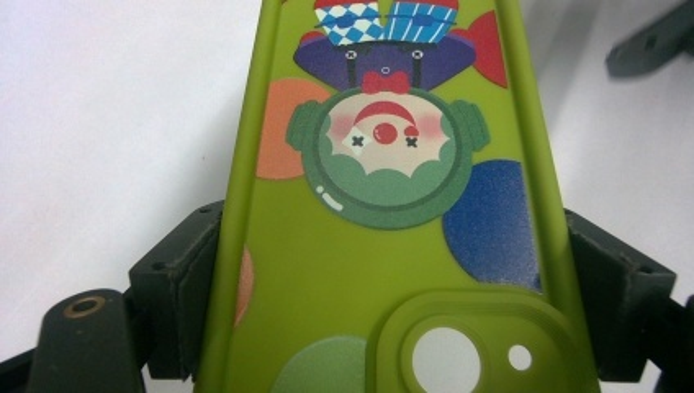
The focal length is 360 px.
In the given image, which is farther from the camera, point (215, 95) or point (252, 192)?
point (215, 95)

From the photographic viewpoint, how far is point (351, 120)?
0.09 meters

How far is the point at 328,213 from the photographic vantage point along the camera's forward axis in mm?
80

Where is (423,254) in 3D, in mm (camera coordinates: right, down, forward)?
(16, 12, 75)

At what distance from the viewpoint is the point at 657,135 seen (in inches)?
7.78

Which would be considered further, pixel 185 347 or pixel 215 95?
pixel 215 95

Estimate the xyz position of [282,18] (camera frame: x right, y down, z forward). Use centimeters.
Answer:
(-1.8, -5.1, 10.1)

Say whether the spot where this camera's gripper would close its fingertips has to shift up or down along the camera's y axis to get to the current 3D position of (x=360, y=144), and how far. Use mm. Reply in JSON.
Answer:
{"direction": "up", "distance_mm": 20}

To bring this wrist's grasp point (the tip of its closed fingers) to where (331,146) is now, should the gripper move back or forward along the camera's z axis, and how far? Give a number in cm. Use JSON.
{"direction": "back", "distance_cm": 2.9}

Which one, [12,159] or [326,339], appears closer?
[326,339]

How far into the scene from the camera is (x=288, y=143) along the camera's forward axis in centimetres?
8.6

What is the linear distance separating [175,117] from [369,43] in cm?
13.5

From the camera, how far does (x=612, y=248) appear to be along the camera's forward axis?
0.226 ft

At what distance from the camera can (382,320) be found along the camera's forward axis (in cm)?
7.0

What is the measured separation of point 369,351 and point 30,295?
166 mm

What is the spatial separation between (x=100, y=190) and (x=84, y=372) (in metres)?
0.15

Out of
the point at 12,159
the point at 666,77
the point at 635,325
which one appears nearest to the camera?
the point at 635,325

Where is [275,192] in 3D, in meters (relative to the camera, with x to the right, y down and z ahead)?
(-0.016, -0.001, 0.082)

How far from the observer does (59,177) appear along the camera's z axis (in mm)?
174

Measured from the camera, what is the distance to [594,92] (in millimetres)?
206

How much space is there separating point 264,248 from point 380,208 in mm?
27

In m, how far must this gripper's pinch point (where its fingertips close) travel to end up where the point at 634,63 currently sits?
0.10

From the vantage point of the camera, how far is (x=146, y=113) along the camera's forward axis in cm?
18.8

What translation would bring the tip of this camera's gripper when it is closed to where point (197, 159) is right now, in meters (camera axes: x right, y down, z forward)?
(-0.085, -0.026, 0.066)

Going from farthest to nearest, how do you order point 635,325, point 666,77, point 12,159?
1. point 666,77
2. point 12,159
3. point 635,325

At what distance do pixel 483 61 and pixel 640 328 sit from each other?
0.07m

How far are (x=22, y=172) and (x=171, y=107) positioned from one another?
0.08m
